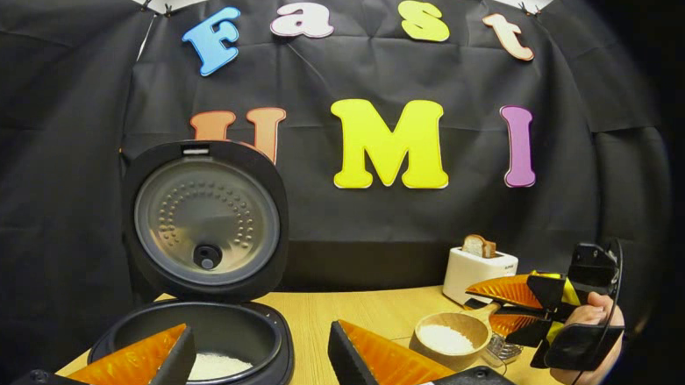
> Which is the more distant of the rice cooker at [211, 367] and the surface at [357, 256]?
the surface at [357, 256]
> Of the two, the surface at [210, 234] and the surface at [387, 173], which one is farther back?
the surface at [387, 173]
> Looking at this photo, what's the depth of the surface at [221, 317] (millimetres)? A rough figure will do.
about 314 mm
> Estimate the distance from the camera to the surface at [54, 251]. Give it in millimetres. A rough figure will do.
about 454 mm
